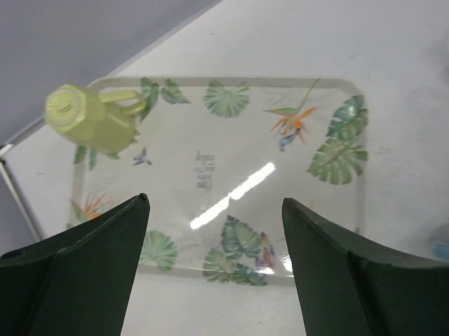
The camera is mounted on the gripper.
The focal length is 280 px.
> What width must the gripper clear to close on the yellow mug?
Roughly 0.077 meters.
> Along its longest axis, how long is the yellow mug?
Roughly 0.126 meters.
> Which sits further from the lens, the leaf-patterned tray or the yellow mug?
The leaf-patterned tray.
